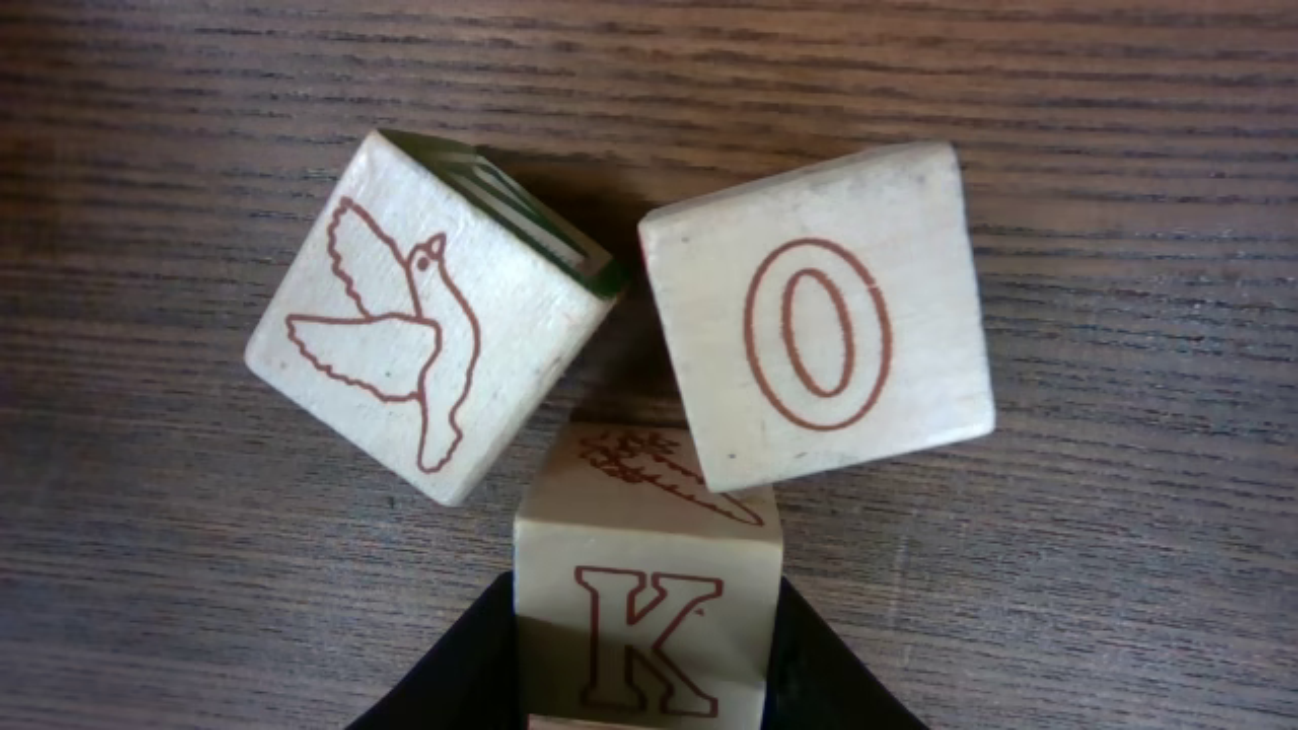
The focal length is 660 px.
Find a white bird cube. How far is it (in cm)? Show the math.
Position in the image: (443, 301)
Opposite edges: (315, 227), (545, 389)
Span in the image = √((545 − 315)² + (389 − 227)²) = 281 px
Physical span ≈ 2.8 cm
Depth = focal length × physical span / span in the image = 660 × 2.8 / 281 = 6.6 cm
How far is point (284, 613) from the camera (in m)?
0.115
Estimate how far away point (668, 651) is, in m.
0.076
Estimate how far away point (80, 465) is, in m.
0.110
